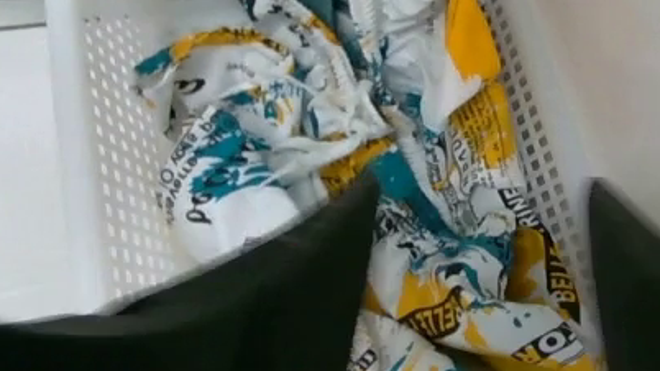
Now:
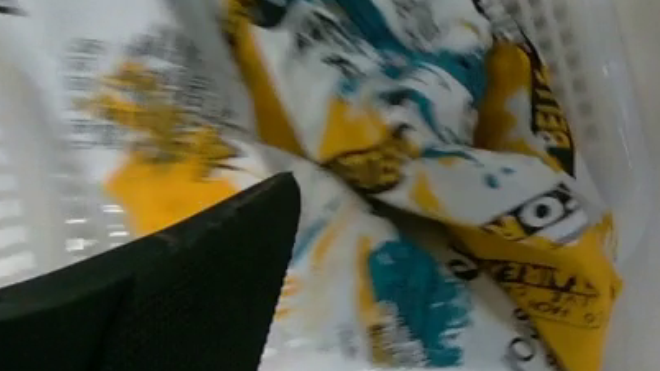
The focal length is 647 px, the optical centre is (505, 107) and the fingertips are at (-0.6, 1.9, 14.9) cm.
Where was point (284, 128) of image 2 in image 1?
[371, 296]
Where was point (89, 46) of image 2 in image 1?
[248, 240]
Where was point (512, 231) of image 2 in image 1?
[532, 356]
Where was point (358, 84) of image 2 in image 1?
[423, 261]
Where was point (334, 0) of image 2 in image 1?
[404, 202]
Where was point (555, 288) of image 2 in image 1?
out of view
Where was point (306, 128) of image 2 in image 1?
[386, 295]
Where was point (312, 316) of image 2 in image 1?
out of view
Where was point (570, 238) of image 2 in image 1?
[571, 359]
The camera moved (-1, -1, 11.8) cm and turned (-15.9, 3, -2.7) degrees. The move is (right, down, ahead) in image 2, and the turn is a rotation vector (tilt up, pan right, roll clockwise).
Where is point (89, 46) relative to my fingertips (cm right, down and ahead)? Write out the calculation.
Match in image 1: (248, 240)
Lens distortion: small
Without the rotation = (248, 240) rotated by (15.9, -3, 2.7) degrees = (210, 46)
Shift in x = 210 − 89 = 121 px
Pixels from centre = 210 − 505 = -295 px
Depth = (focal length × move right − pixels from centre × move ahead) / shift = (647 × (-1) − (-295) × 11.8) / 121 = (-647 − (-3481)) / 121 = 2834 / 121 = 23.4 cm
Right of the camera ≈ -15.3 cm
Down from the camera ≈ -2.2 cm
Offset = (right, down, depth) − fingertips = (-15.3, -2.2, 23.4) − (-0.6, 1.9, 14.9) = (-14.7, -4.1, 8.5) cm
Would closing now pinch that exact spot? no
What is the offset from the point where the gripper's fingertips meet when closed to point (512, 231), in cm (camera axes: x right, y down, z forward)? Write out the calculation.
Match in image 1: (532, 356)
Lens distortion: small
Without the rotation = (532, 356) rotated by (15.9, -3, 2.7) degrees = (490, 165)
Shift in y = 165 − 231 = -66 px
Pixels from centre = 165 − 107 = 58 px
Depth = (focal length × move down − pixels from centre × move ahead) / shift = (647 × (-1) − 58 × 11.8) / (-66) = (-647 − 684.4) / (-66) = -1331.4 / (-66) = 20.2 cm
Right of the camera = (x − centre x) × depth / focal length = (512 − 505) × 20.2 / 647 = 0.2 cm
Down from the camera = (y − centre y) × depth / focal length = (231 − 107) × 20.2 / 647 = 3.9 cm
Offset = (right, down, depth) − fingertips = (0.2, 3.9, 20.2) − (-0.6, 1.9, 14.9) = (0.8, 2.0, 5.3) cm
Would closing now pinch that exact spot? no
